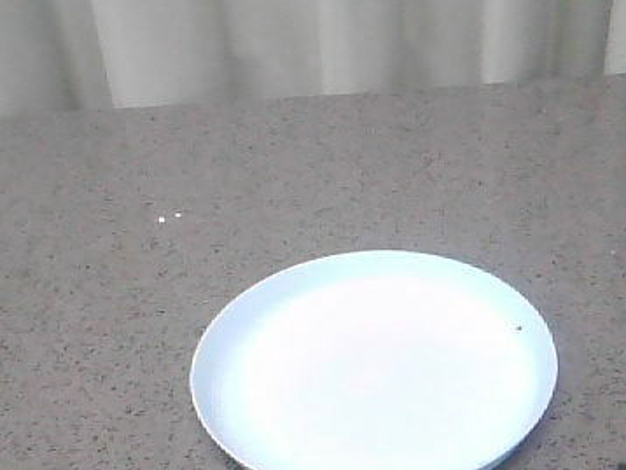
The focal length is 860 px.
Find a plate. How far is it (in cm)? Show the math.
Pixel: (373, 376)
Endpoints: (189, 378), (555, 378)
Size in the image = 555 - 189 = 366 px
Physical size ~ 18.2 cm
Distance from the camera = focal length * physical size / size in the image = 860 * 18.2 / 366 = 42.8 cm
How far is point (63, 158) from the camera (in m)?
0.666
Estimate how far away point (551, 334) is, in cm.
47.2
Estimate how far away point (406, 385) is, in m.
0.448
